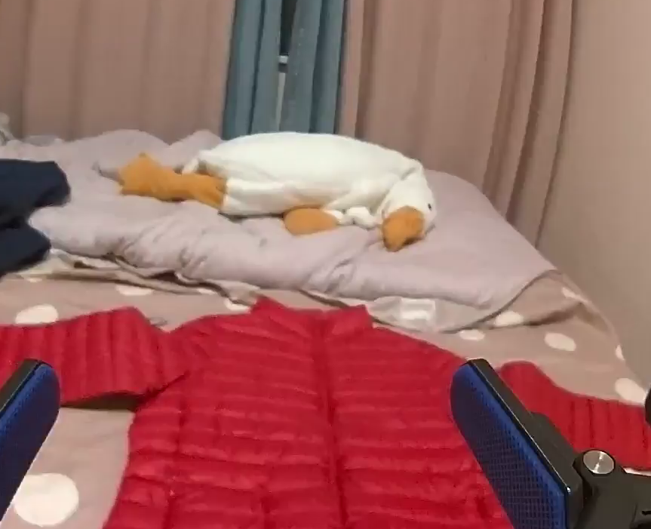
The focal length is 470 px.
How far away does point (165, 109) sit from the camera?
1539 millimetres

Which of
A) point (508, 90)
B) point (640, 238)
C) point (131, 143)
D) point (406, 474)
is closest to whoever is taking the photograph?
point (406, 474)

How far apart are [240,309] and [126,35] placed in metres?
1.24

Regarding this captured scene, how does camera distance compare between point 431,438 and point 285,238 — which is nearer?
point 431,438

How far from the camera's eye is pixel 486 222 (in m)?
1.25

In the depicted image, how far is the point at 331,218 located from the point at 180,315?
0.41 m

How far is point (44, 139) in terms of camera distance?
1.40m

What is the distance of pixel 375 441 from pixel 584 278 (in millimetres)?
1297

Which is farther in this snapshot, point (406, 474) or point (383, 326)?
point (383, 326)

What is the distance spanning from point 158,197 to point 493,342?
784 mm

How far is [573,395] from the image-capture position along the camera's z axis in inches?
23.94

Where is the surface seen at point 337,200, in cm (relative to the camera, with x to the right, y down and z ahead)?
(2.8, -14.1, 102.7)

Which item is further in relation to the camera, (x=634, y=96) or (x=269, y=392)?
(x=634, y=96)

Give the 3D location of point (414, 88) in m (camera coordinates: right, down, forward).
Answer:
(0.328, -0.610, 1.545)

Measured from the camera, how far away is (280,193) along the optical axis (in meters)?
1.00

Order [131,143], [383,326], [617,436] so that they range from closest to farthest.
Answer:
[617,436]
[383,326]
[131,143]

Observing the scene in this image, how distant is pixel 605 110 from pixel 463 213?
0.71 meters

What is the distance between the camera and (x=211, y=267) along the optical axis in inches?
32.04

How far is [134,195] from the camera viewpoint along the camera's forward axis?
1.05 meters

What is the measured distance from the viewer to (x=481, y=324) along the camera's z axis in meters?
0.84

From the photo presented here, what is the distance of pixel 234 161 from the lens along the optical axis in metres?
1.00

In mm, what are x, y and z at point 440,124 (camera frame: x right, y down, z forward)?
(424, -493, 1598)

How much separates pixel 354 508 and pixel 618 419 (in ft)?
1.46
